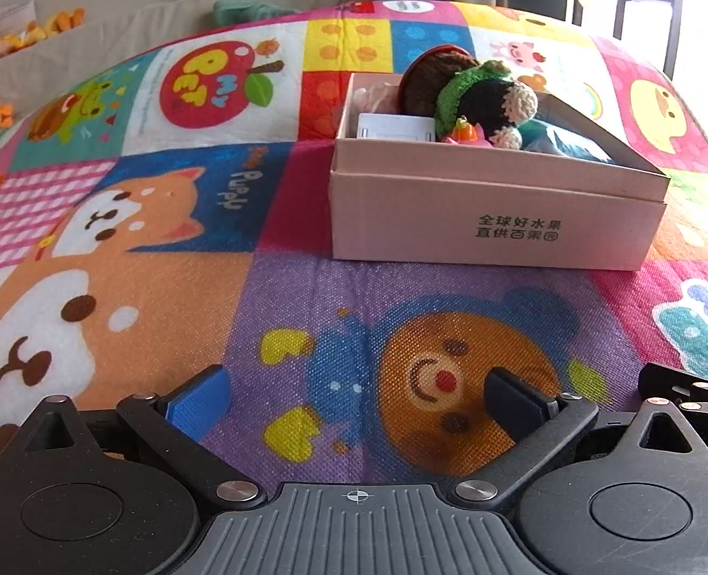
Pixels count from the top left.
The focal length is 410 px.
1. How far off is the white flat case from whoever took this picture? Answer in a sentence.
I'd say 233 millimetres.
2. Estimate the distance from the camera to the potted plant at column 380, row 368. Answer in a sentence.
The camera can't see the potted plant from here.
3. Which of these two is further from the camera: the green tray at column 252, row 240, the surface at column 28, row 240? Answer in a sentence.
I can't spot any green tray.
4. How far away from the viewer does the patchwork play mat at column 301, row 296 sit? Answer in a sentence.
Its depth is about 200 millimetres.
5. I want to know how far the cardboard box at column 496, row 221 is from the camera. Tell me briefly.
Estimated at 199 millimetres.
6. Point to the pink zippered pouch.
I can't spot any pink zippered pouch.
